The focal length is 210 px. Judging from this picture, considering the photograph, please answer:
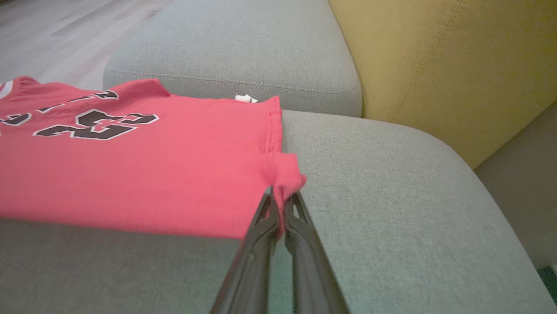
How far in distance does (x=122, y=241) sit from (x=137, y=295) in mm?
43

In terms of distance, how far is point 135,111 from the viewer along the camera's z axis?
248 millimetres

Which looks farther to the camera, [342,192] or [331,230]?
[342,192]

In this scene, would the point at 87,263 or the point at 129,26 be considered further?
the point at 129,26

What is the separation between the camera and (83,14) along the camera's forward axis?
140.5cm

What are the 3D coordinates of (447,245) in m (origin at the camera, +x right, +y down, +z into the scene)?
(0.159, 0.067, 0.198)

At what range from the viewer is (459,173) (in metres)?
0.278

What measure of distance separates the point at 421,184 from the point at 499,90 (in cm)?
27.5

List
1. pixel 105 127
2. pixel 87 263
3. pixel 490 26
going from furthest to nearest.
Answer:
pixel 490 26 → pixel 105 127 → pixel 87 263

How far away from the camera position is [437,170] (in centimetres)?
26.8

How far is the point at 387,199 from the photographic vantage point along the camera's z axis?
0.220 meters

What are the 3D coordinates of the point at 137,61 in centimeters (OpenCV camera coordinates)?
(-27.3, -22.0, 40.6)

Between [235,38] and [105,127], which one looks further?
[235,38]

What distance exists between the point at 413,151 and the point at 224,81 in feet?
1.124

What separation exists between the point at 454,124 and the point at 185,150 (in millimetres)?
476

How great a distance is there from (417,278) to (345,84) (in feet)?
1.247

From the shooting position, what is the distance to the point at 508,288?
0.182m

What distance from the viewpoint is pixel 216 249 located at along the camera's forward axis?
0.545 feet

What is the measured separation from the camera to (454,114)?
38.5 cm

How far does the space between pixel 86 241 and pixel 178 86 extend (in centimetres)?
33.5

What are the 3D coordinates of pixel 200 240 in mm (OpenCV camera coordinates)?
(-61, 52, 168)

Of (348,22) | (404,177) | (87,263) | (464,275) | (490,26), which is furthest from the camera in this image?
(348,22)

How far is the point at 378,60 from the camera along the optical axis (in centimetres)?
44.3
